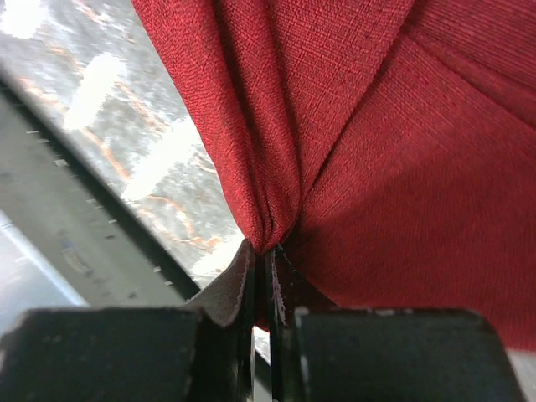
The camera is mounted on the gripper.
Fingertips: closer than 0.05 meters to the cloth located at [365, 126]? nope
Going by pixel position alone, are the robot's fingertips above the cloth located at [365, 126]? nope
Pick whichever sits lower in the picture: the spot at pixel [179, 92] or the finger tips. the finger tips
